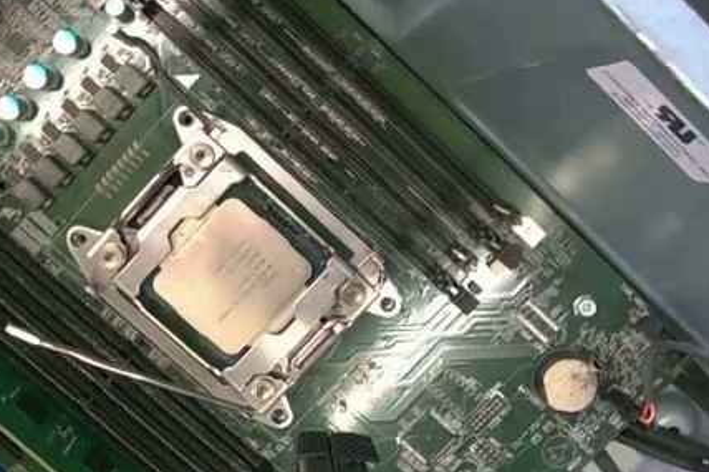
Operator: need distance the thin metal lever at [25, 335] to the cpu at [244, 282]
Tell me briefly.
Robot: They're about 7.9 centimeters apart.
Operator: How wide should I open the fingers to get around the coin battery? Tell me briefly.
Robot: I'd estimate 2.3 centimeters.
Operator: how far the metal-framed socket at [130, 236] from the coin battery at [565, 381]
Tell me briefly.
Robot: Straight line: 16.2 centimeters.
Operator: camera to the coin battery distance pls
Tell me briefly.
Robot: Approximately 23.1 centimeters.
